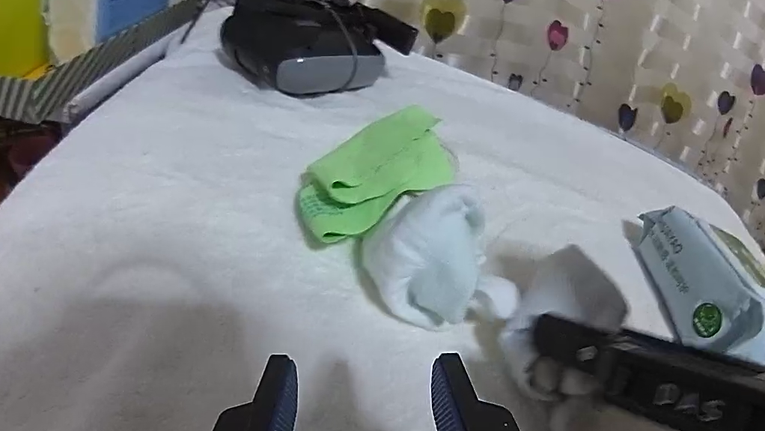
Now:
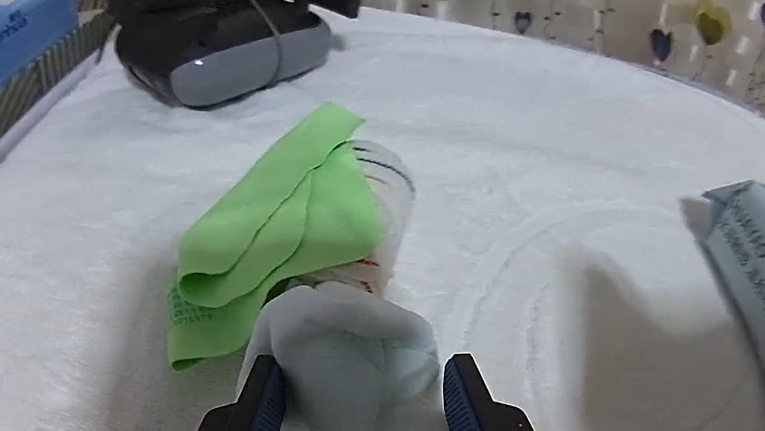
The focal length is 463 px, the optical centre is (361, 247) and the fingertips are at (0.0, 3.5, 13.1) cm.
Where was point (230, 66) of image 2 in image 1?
[321, 69]
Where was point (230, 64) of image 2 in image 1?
[321, 68]
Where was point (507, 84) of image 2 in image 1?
[507, 124]
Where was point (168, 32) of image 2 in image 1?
[282, 32]
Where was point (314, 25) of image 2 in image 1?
[377, 54]
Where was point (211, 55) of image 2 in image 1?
[310, 58]
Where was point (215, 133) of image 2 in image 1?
[308, 113]
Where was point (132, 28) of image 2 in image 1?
[248, 21]
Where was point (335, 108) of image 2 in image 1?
[419, 108]
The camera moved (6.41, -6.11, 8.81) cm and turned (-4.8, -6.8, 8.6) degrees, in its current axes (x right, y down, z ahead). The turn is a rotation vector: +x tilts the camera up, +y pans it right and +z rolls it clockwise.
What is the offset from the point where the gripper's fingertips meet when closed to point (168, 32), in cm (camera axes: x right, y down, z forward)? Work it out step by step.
Same point in image 1: (282, 32)
Lens distortion: too large to triangulate
Depth ≈ 23.3 cm
Right of the camera ≈ -11.3 cm
Down from the camera ≈ -12.6 cm
From the fingertips = (right, down, depth) - fingertips = (-11.3, -12.6, 23.3) - (0.0, 3.5, 13.1) = (-11.3, -16.1, 10.2) cm
Between the fingers? no
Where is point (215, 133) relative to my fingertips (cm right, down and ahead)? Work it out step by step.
Same point in image 1: (308, 113)
Lens distortion: small
Corrected for the turn = (308, 113) rotated by (4.8, 6.8, -8.6) degrees = (340, 77)
Parallax in x = 340 - 215 = 125 px
Pixels from centre = 340 - 361 = -21 px
Depth = (focal length · move right - pixels from centre · move ahead) / parallax = (463 · 6.41 - (-21) · 8.81) / 125 = (2967.83 - (-185.01)) / 125 = 3152.84 / 125 = 25.2 cm
Right of the camera ≈ -8.4 cm
Down from the camera ≈ -6.6 cm
From the fingertips = (right, down, depth) - fingertips = (-8.4, -6.6, 25.2) - (0.0, 3.5, 13.1) = (-8.4, -10.1, 12.1) cm
Between the fingers? no
